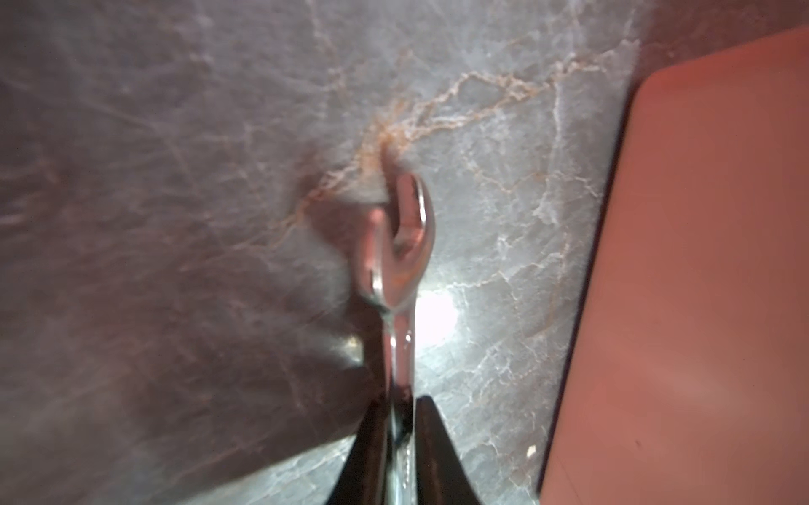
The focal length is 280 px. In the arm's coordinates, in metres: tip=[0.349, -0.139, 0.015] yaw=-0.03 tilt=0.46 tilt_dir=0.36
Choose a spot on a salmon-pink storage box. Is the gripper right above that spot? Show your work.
Salmon-pink storage box: at (700, 263)
Going straight down, the gripper lands at: (401, 410)
Gap right in the image ≈ 0.076 m
Gap up in the image ≈ 0.049 m
Image right, in the arm's axes = (cos(yaw), sin(yaw)) = (cos(-0.03), sin(-0.03)) = (1.000, -0.030)
Image up, in the arm's axes = (-sin(yaw), cos(yaw)) = (0.030, 1.000)
Move = gap right × image right + gap up × image up = 0.076 × (1.000, -0.030) + 0.049 × (0.030, 1.000) = (0.077, 0.047) m
New position = tip + move = (0.349, -0.139) + (0.077, 0.047) = (0.426, -0.092) m
Length of the move = √(0.077² + 0.047²) = 0.090 m
Lined up (within 0.02 m)? 0.090 ≥ 0.02, so no
